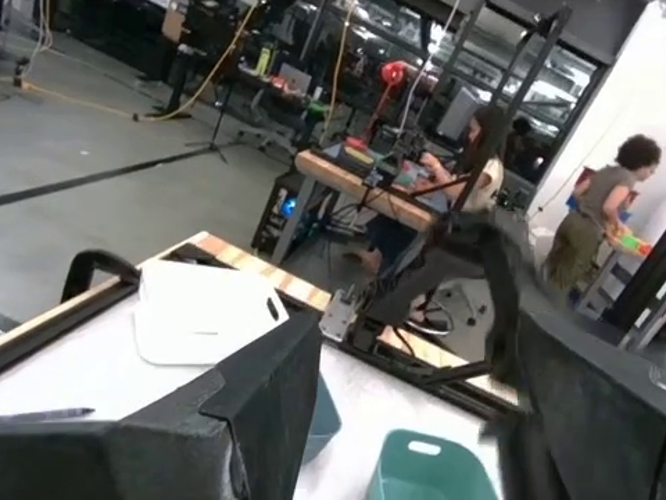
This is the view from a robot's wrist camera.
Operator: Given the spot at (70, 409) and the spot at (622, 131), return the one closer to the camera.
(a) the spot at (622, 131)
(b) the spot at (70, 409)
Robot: b
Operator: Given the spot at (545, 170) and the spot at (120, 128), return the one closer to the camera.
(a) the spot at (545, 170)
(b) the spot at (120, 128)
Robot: b
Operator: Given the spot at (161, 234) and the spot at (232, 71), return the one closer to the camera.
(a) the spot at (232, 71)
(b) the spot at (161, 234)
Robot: b
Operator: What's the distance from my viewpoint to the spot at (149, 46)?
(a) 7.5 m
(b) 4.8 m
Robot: b
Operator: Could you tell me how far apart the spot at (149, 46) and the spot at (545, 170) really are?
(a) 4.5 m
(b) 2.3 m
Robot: a
